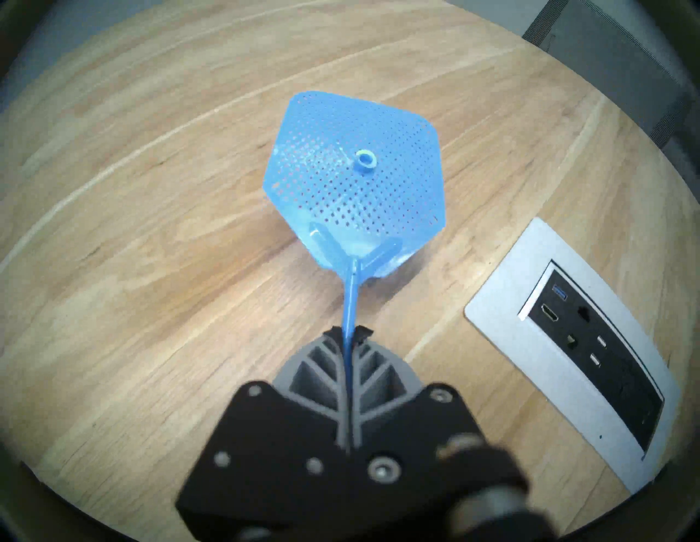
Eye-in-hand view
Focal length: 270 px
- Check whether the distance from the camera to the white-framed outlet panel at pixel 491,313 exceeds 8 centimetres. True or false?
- True.
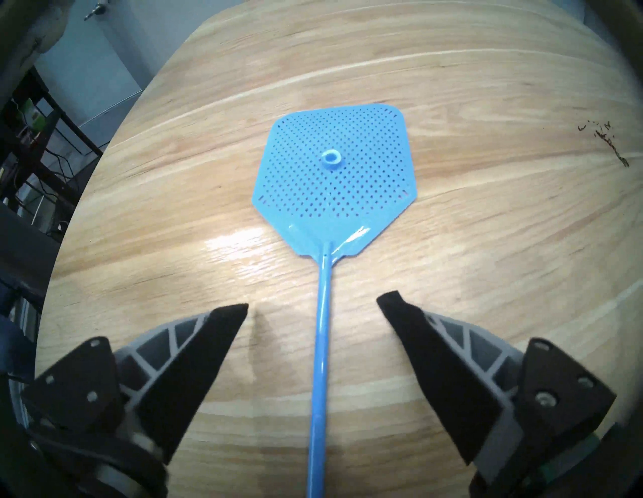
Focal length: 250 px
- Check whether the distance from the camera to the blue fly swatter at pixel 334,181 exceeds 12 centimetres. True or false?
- True.
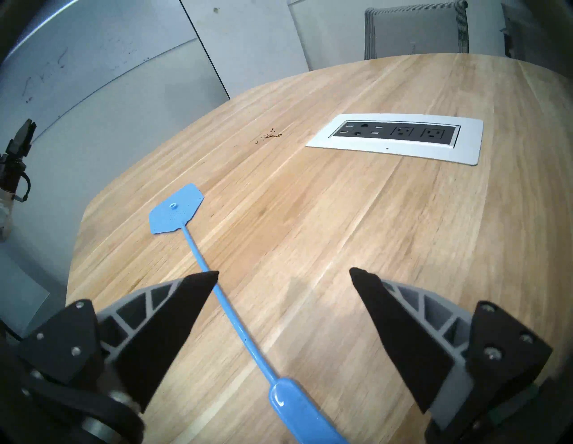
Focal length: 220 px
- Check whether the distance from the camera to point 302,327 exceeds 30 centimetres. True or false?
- False.
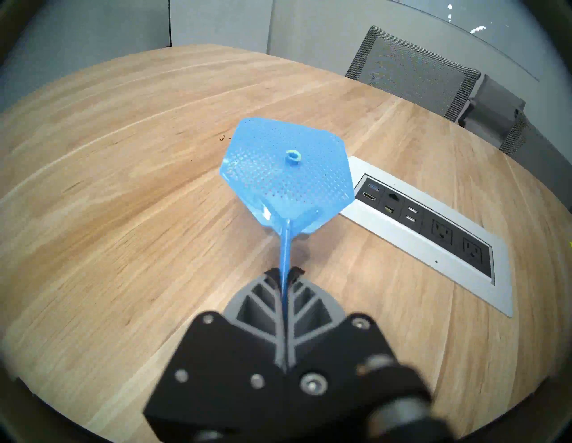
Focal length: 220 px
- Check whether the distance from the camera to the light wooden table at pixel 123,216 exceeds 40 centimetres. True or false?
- False.
